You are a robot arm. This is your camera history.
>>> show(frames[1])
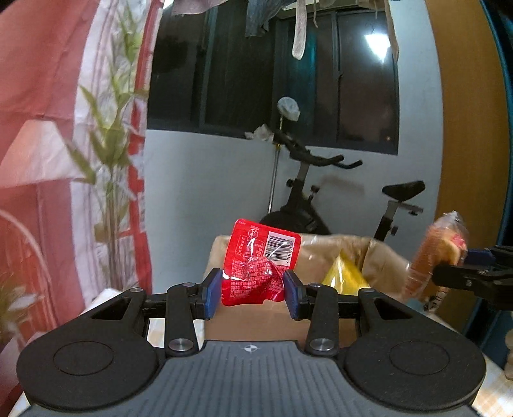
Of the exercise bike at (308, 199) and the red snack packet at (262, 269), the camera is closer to the red snack packet.
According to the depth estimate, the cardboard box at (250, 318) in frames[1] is 0.2 m from the camera.
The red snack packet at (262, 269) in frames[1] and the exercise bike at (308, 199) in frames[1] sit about 1.3 m from each other.
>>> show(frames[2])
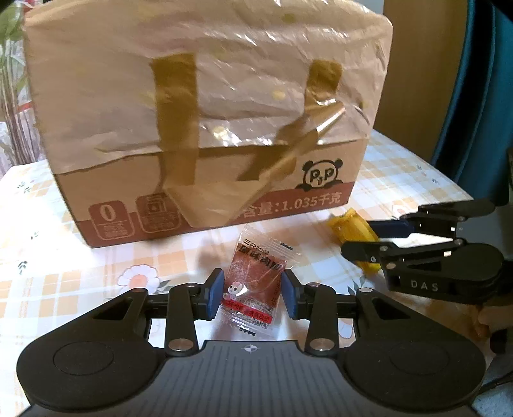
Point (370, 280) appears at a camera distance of 0.2 m.
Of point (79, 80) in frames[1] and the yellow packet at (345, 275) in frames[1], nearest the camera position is the yellow packet at (345, 275) in frames[1].
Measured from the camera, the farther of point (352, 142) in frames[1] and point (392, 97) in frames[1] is point (352, 142) in frames[1].
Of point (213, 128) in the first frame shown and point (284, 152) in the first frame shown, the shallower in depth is point (213, 128) in the first frame shown.
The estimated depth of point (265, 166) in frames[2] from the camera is 0.2 m.
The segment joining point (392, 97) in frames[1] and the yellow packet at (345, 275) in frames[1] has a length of 1.5 m.
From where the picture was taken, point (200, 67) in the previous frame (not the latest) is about 1.3 m away.
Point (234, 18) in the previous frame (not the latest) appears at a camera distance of 1.4 m.
